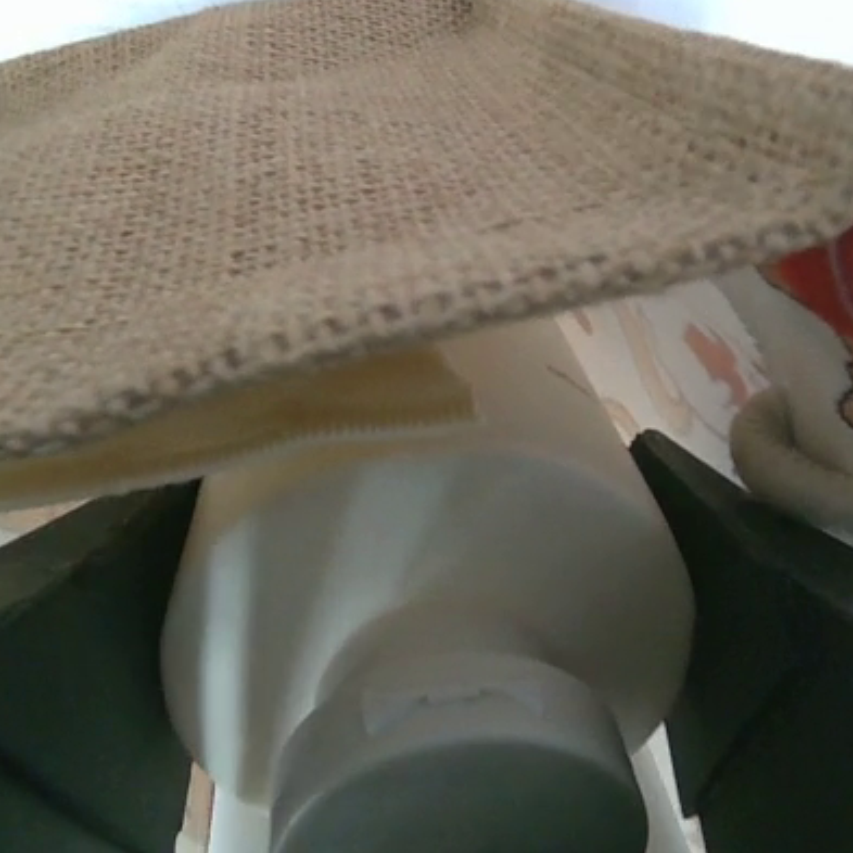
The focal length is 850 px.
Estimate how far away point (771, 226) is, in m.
0.062
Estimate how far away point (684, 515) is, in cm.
10.7
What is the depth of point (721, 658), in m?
0.093
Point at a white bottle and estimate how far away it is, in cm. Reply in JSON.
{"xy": [426, 652], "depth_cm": 8.2}
